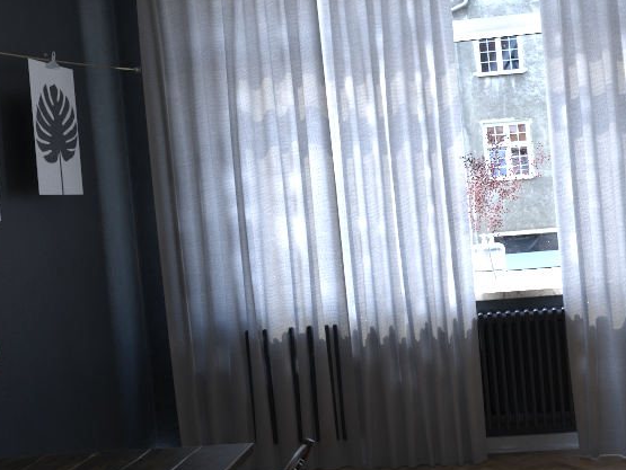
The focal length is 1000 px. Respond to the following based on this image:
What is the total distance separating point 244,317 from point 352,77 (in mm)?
1355

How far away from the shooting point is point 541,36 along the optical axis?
4788mm

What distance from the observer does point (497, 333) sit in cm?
495

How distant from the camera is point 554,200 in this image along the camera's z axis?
519 cm

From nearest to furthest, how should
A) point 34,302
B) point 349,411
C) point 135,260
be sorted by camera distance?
point 34,302, point 349,411, point 135,260

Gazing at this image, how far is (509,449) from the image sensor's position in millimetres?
5101

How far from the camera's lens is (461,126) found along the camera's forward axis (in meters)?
5.27

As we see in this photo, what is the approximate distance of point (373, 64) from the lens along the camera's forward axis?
16.1 ft

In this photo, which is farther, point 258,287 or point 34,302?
point 258,287

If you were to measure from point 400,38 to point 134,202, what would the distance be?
1.68 meters

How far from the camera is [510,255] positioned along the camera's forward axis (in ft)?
17.3

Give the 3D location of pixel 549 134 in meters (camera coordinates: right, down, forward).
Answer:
(1.16, -0.49, 4.81)

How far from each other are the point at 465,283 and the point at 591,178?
0.81 meters

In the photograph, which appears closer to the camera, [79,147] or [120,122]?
[79,147]

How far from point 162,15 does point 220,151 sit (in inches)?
30.2

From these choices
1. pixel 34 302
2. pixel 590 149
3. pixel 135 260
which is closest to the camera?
pixel 34 302

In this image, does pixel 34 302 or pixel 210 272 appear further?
pixel 210 272

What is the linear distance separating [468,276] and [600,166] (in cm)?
85

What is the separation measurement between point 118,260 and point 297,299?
3.07 feet

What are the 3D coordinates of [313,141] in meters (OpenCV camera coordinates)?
(0.00, -0.48, 5.09)

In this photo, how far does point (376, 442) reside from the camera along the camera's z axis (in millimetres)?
5101

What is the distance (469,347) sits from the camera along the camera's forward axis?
492 centimetres

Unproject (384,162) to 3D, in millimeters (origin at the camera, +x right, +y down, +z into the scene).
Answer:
(352, -358, 4940)
